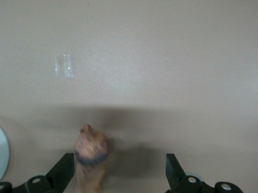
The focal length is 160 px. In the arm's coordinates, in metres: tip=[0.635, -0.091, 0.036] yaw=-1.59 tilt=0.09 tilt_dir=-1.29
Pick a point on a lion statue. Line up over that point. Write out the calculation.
Lion statue: pixel (90, 155)
Going straight down, the gripper lands at: (119, 142)
Offset right in the image ≈ -0.027 m
Offset up in the image ≈ 0.012 m (measured parallel to the ground, though from here the point appears below the landing spot)
Image right, in the arm's axes = (cos(yaw), sin(yaw)) = (cos(-1.59), sin(-1.59)) = (-0.019, -1.000)
Image up, in the arm's axes = (-sin(yaw), cos(yaw)) = (1.000, -0.019)
Move = offset right × image right + offset up × image up = -0.027 × (-0.019, -1.000) + 0.012 × (1.000, -0.019) = (0.013, 0.027) m
New position = tip + move = (0.635, -0.091) + (0.013, 0.027) = (0.648, -0.064) m
Length of the move = √(0.013² + 0.027²) = 0.030 m
Lined up before moving (within 0.02 m)? 0.030 ≥ 0.02, so no
